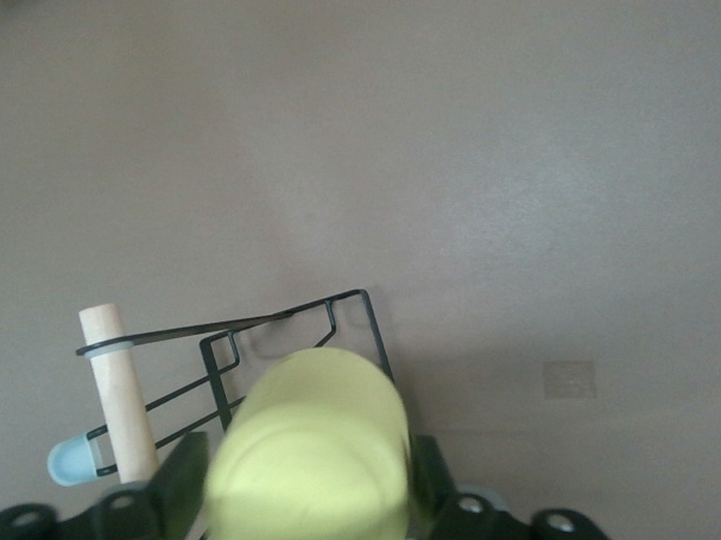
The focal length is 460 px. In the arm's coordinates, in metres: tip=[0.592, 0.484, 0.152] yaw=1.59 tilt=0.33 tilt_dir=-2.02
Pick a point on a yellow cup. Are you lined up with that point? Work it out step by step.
Yellow cup: pixel (312, 463)
Spot straight below the gripper: (313, 453)
Error right in the image ~ 0.013 m
Error up in the image ~ 0.011 m (measured in the arm's xy plane; from this camera angle, the point appears below the landing spot)
Image right, in the arm's axes = (cos(yaw), sin(yaw)) = (cos(1.59), sin(1.59)) = (-0.019, 1.000)
Image up, in the arm's axes = (-sin(yaw), cos(yaw)) = (-1.000, -0.019)
Move = error right * image right + error up * image up = 0.013 * (-0.019, 1.000) + 0.011 * (-1.000, -0.019) = (-0.011, 0.013) m
Target = tip + move = (0.592, 0.484) + (-0.011, 0.013) = (0.581, 0.497) m
Length of the move = sqrt((-0.011)**2 + 0.013**2) = 0.017 m
Lined up (within 0.02 m)? 0.017 < 0.02, so yes
